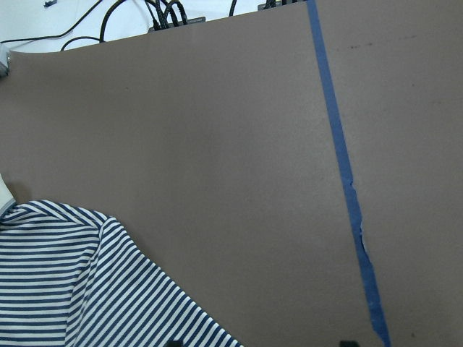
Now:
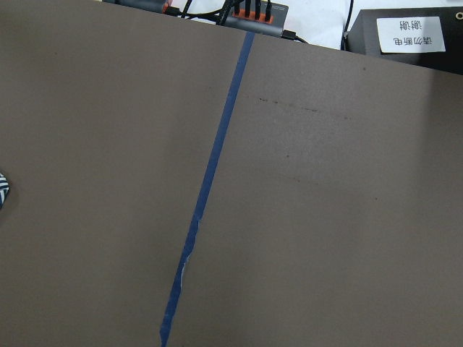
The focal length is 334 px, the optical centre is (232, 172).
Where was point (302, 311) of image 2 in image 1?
out of view
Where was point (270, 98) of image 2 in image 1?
[362, 43]
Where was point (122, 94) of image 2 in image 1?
[208, 96]
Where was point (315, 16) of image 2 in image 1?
out of view
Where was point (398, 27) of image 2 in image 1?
out of view
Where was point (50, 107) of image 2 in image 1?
[139, 134]
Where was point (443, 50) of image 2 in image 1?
out of view
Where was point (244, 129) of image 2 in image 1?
[351, 78]
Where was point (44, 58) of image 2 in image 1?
[117, 95]
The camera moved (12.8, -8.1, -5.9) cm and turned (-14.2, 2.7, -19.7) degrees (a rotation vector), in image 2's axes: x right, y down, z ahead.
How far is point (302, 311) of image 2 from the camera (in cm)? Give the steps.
In image 1: out of view, so can't triangulate
Depth: about 32.9 cm
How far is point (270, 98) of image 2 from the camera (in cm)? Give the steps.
In image 1: (362, 43)
Lens distortion: small
With the camera's turn undone = (362, 43) rotated by (14.2, -2.7, 19.7) degrees = (413, -1)
Parallax in x = 413 - 270 = 143 px
Pixels from centre = 413 - 232 = 181 px
Depth = (focal length * move right - pixels from centre * move ahead) / parallax = (334 * 12.8 - 181 * (-5.9)) / 143 = (4275.2 - (-1067.9)) / 143 = 5343.1 / 143 = 37.4 cm
